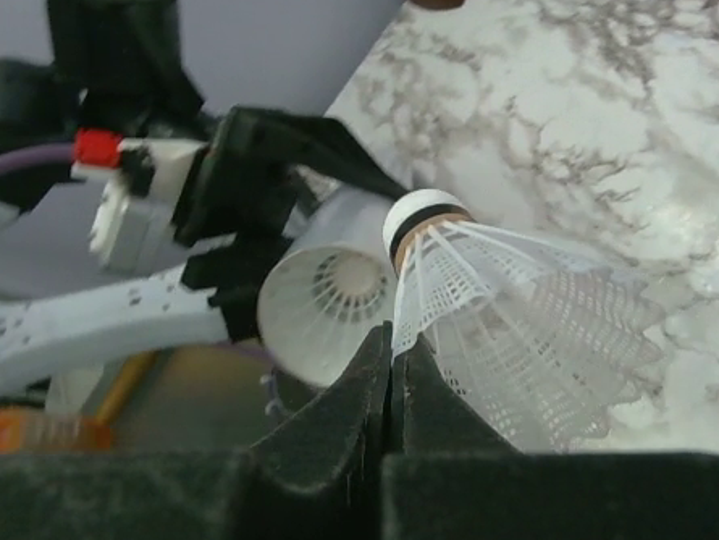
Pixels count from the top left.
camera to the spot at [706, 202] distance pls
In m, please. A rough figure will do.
0.43
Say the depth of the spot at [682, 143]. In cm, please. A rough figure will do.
46
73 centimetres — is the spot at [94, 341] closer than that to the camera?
yes
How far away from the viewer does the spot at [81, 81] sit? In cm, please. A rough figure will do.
38
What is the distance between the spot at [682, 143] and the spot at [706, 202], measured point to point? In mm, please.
55
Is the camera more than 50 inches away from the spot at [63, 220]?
no
